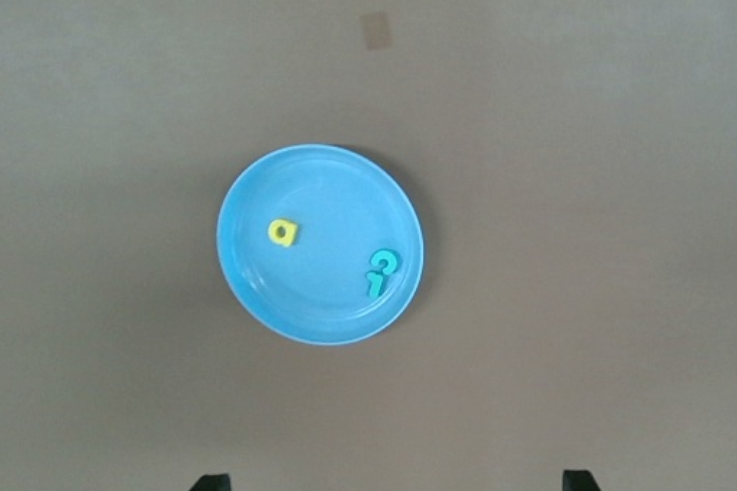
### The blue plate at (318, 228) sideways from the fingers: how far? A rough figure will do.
4 in left

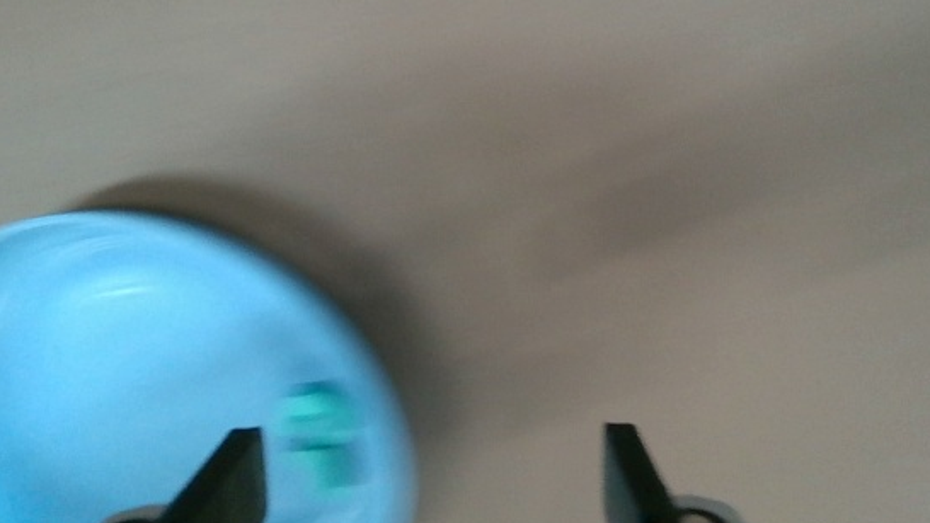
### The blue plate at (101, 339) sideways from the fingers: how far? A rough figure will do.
6 in left

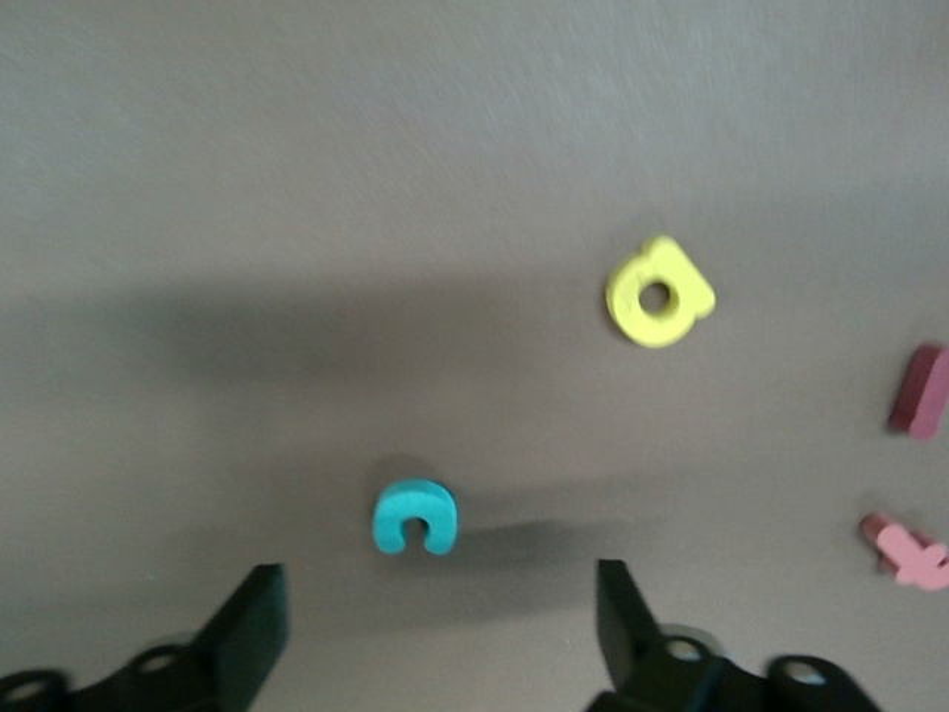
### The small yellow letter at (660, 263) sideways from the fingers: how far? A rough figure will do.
2 in right

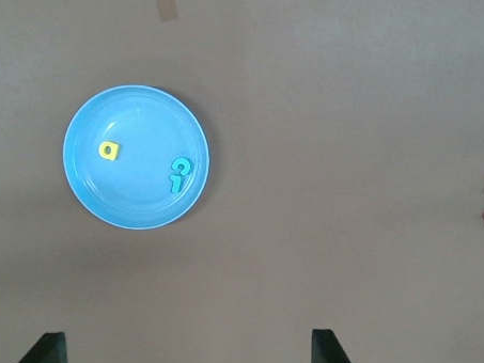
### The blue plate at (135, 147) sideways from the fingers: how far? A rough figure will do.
4 in left

